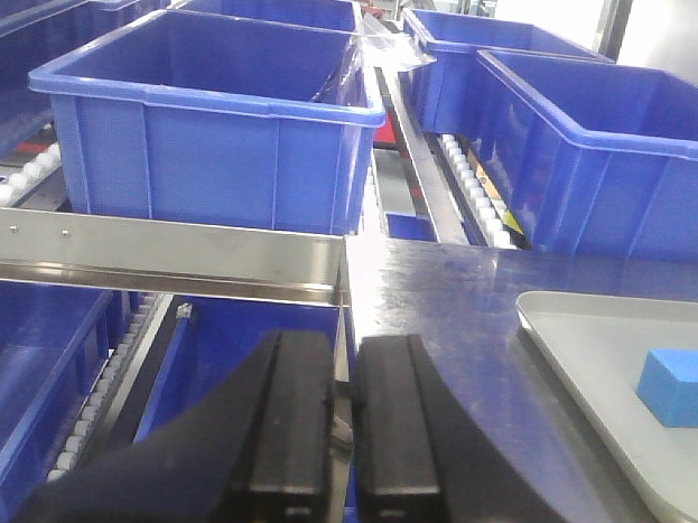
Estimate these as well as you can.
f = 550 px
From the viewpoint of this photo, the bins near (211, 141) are 56.3cm away.
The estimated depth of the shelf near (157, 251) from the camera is 62.8cm.
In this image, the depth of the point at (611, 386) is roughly 39.5cm.
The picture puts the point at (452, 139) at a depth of 100.3cm.
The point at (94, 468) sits 6.8cm from the camera.
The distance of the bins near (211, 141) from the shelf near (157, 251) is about 15.1cm.
